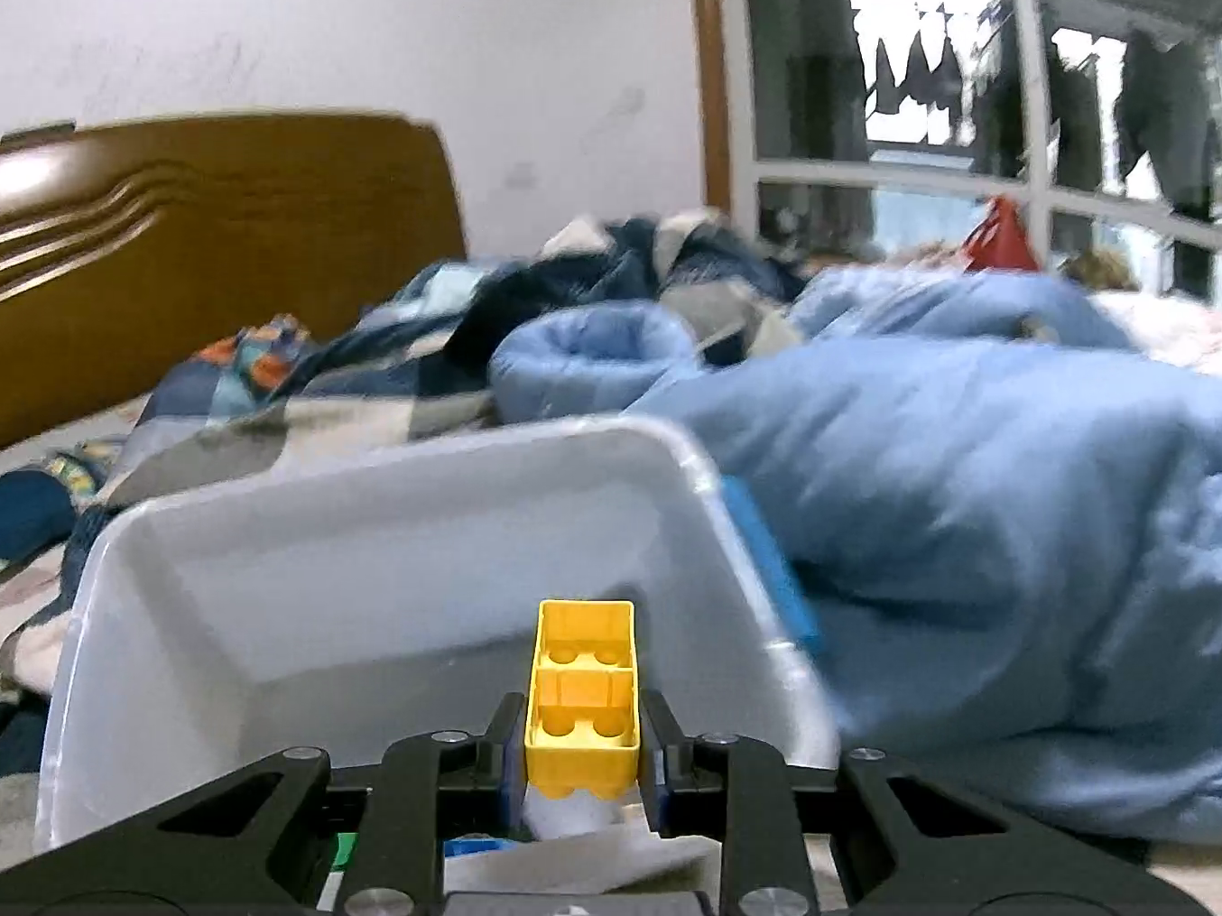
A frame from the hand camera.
Determine the distance from the blue duvet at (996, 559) to the wooden headboard at (139, 261).
Options: 137 cm | 81 cm
137 cm

Before the grasp: does the yellow brick fit within a 5 cm grip aperture?
Options: No | Yes
Yes

Depth estimate for the yellow brick, please.
Options: 6 cm | 13 cm
13 cm

